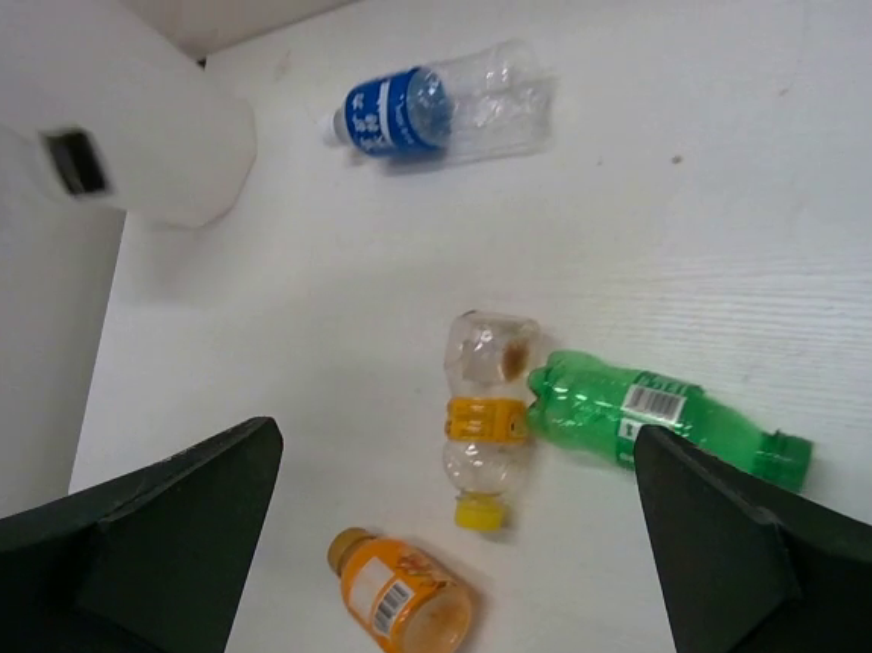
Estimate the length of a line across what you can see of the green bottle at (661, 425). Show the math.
Real size ~ 15.8 cm
Edges: (531, 389), (807, 467)
Size in the image = sqrt((807 - 531)**2 + (467 - 389)**2) = 287 px
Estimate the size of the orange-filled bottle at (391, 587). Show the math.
Real size ~ 12.1 cm
Edges: (339, 535), (454, 649)
Size in the image = sqrt((454 - 339)**2 + (649 - 535)**2) = 162 px
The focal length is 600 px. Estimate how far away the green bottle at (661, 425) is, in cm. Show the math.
Distance = focal length * real size / size in the image = 600 * 15.8 / 287 = 33.0 cm
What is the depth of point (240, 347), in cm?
60.9
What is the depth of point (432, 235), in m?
0.50
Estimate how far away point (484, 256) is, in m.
0.47
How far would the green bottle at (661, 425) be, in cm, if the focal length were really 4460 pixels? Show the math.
Distance = focal length * real size / size in the image = 4460 * 15.8 / 287 = 245.5 cm
